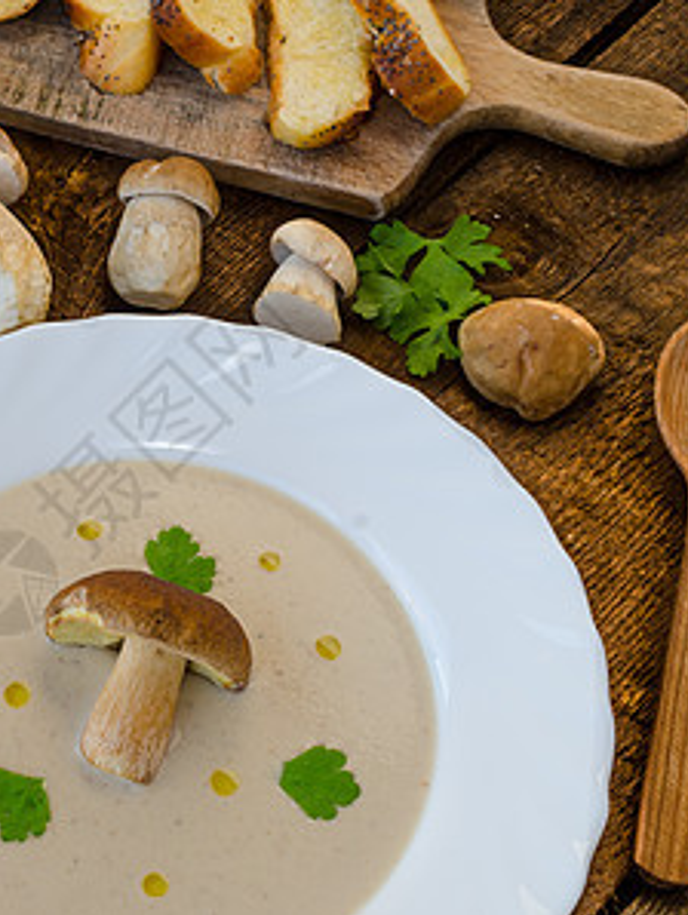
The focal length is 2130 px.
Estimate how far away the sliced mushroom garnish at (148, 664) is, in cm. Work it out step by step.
Edges: (143, 570), (143, 783)
Physical size ≈ 5.8 cm
Size in the image = 783 - 570 = 213 px
Distance from the camera = focal length * physical size / size in the image = 2130 * 5.8 / 213 = 58.0 cm
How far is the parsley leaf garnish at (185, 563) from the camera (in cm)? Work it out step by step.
Edges: (146, 541), (216, 576)
Physical size ≈ 2.3 cm
Size in the image = sqrt((216 - 146)^2 + (576 - 541)^2) = 78 px
Distance from the camera = focal length * physical size / size in the image = 2130 * 2.3 / 78 = 62.8 cm
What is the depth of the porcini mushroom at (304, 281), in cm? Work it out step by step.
Edges: (324, 225), (292, 335)
Physical size ≈ 3.7 cm
Size in the image = sqrt((324 - 292)^2 + (335 - 225)^2) = 115 px
Distance from the camera = focal length * physical size / size in the image = 2130 * 3.7 / 115 = 68.5 cm
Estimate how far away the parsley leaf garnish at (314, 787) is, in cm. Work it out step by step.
Edges: (288, 759), (335, 818)
Physical size ≈ 2.0 cm
Size in the image = sqrt((335 - 288)^2 + (818 - 759)^2) = 75 px
Distance from the camera = focal length * physical size / size in the image = 2130 * 2.0 / 75 = 56.8 cm
